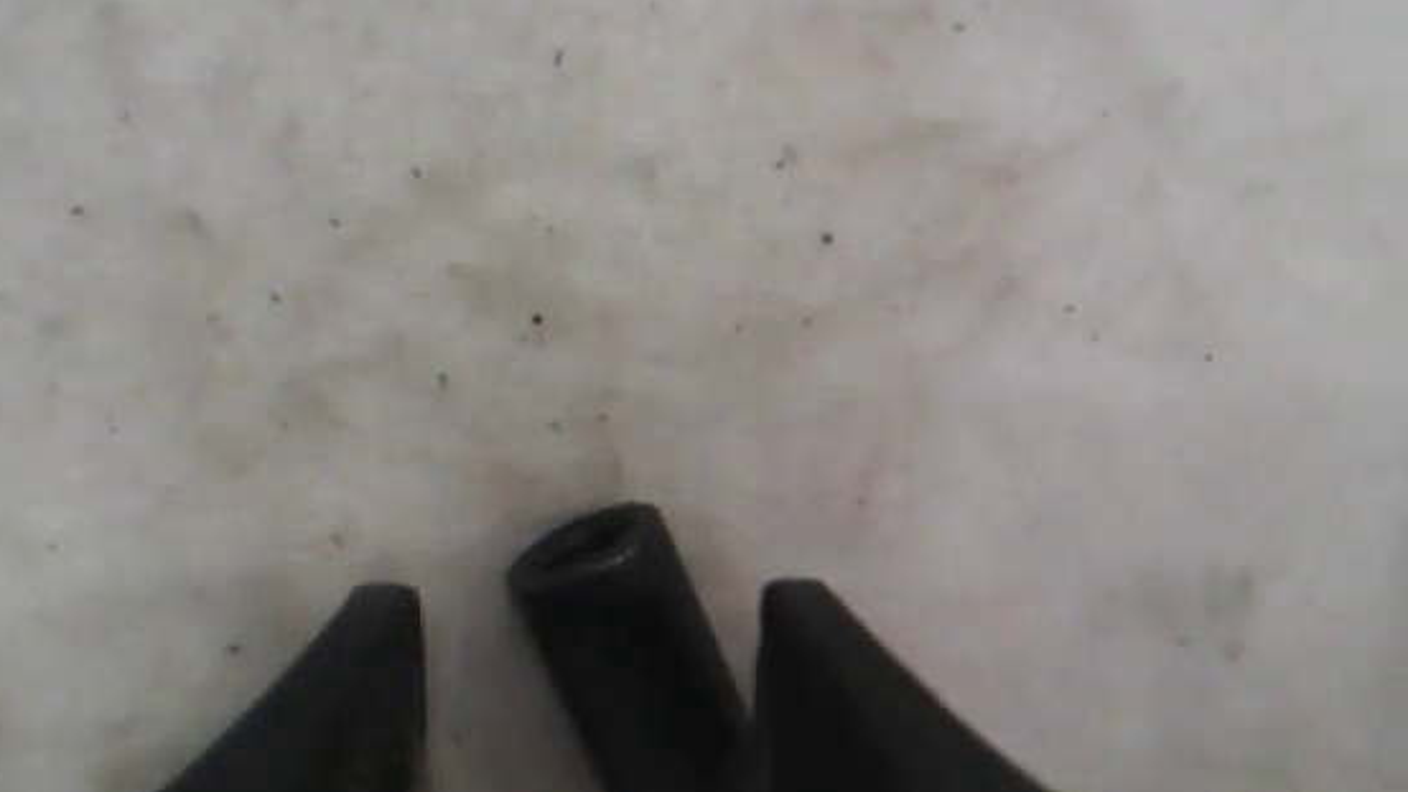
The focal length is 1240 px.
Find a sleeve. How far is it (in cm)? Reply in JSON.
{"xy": [637, 681], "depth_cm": 12.6}
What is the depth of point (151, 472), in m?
0.133
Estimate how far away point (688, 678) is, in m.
0.128
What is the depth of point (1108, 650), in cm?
14.8
